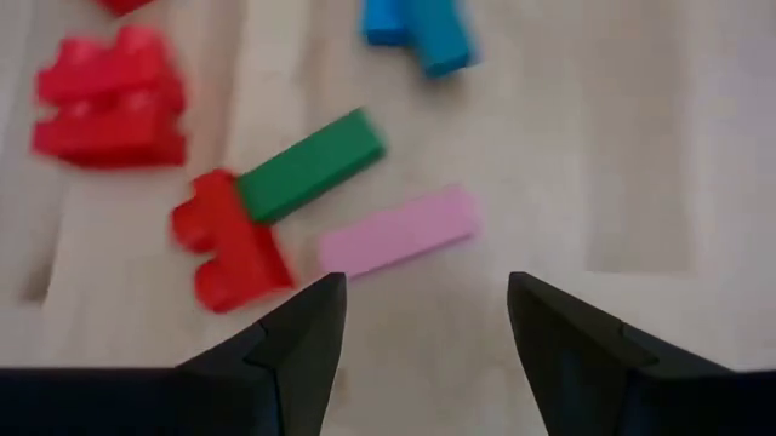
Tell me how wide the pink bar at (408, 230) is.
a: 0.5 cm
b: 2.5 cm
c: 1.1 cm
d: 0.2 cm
b

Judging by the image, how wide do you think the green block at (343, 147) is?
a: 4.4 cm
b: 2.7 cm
b

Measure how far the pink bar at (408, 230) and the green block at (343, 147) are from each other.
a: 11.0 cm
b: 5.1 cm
b

